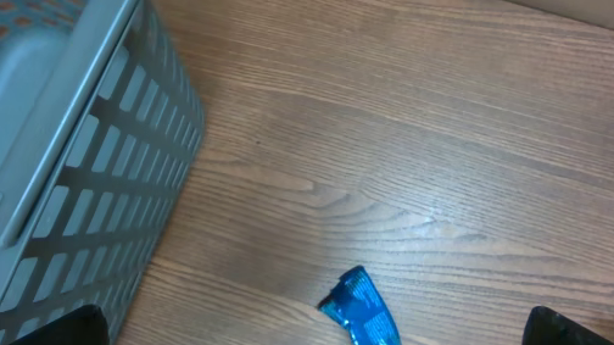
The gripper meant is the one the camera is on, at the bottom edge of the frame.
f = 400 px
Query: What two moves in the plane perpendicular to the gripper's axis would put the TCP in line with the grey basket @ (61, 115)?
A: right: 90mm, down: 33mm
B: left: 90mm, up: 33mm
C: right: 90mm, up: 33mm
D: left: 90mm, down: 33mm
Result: B: left: 90mm, up: 33mm
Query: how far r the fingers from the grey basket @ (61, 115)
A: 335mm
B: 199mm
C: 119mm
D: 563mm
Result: C: 119mm
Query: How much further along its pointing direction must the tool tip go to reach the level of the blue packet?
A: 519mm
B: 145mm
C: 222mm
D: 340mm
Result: C: 222mm
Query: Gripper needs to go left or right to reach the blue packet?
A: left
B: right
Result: B: right
